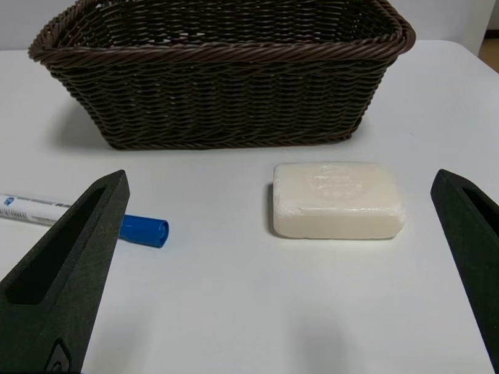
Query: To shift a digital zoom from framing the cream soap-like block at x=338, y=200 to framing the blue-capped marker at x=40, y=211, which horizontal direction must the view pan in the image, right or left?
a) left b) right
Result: a
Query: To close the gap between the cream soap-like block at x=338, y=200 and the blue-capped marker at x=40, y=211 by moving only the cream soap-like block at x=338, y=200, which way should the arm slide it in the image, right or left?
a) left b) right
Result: a
